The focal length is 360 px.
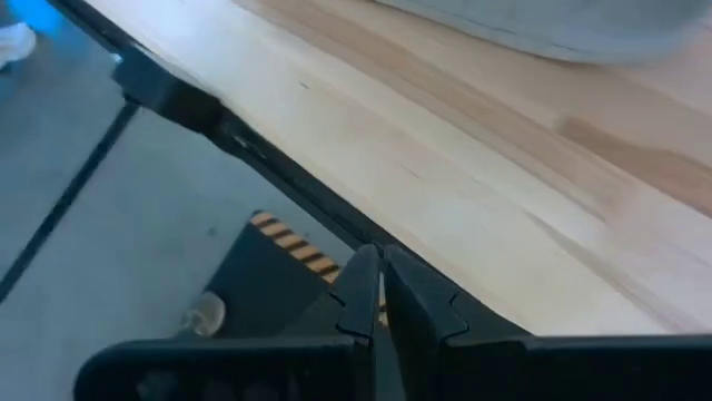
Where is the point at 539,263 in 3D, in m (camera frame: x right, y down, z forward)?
(0.095, 0.033, 0.184)

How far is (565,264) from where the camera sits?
0.591ft

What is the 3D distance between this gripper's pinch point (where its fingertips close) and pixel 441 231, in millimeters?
98

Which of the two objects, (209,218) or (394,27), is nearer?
(394,27)

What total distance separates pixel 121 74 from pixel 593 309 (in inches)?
11.10

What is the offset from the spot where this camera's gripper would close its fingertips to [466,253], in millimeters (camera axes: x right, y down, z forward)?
(50, 11, 85)

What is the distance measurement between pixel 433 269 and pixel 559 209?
7.1 cm

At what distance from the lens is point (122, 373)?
3.4 cm

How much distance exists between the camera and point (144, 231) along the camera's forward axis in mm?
1250

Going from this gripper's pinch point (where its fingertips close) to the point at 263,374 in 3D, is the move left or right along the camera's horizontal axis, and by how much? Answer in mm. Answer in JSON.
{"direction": "left", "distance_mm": 19}

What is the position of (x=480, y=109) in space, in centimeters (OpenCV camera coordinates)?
(7.2, -5.0, 20.4)

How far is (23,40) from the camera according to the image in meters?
1.559

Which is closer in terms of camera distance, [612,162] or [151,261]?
[612,162]

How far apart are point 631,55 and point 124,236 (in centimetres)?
145.9

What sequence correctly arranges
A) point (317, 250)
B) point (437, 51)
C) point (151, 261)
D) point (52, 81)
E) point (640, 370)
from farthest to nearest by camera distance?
point (52, 81) > point (151, 261) > point (317, 250) > point (437, 51) > point (640, 370)

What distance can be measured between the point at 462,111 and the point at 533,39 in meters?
0.056

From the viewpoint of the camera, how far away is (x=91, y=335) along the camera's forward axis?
1236 millimetres

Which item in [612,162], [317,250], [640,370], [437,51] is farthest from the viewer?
[317,250]

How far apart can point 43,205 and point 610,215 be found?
5.937 ft

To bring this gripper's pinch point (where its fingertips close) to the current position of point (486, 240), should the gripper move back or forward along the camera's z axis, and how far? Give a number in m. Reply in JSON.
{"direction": "forward", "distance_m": 0.083}

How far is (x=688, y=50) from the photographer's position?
18.1 centimetres

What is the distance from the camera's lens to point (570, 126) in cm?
19.0

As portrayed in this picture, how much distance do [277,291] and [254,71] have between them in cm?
91.7

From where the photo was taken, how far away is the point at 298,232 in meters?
1.096

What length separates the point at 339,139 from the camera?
0.224m

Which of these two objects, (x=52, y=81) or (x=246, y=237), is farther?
(x=52, y=81)

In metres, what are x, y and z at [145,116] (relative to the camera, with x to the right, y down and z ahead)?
(-0.772, -0.302, 1.332)
